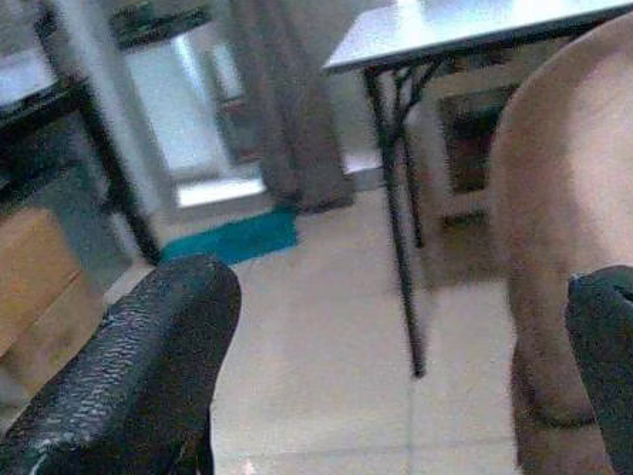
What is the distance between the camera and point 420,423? Point 420,423 sits about 113.0cm away.
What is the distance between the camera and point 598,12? Point 598,12 sits about 83.7cm away.
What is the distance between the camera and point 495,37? Point 495,37 sits about 88.3cm away.
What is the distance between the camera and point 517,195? Point 517,195 sits about 58.6cm away.
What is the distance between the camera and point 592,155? Point 592,155 sits about 60.2cm away.
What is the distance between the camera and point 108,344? Point 108,344 sits about 7.0cm away.
